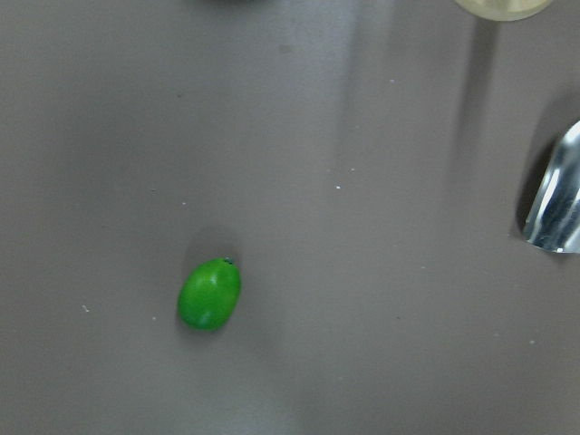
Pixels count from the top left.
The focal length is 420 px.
straight-line distance point column 165, row 268 to point column 376, row 339 (inches) ... 8.8
point column 24, row 343 camera distance (inches) ... 16.0
range to point column 165, row 268 (inches) ... 16.2
point column 248, row 217 z-depth (inches) ... 16.3
estimated depth of point column 344, row 181 (inches) ... 16.4
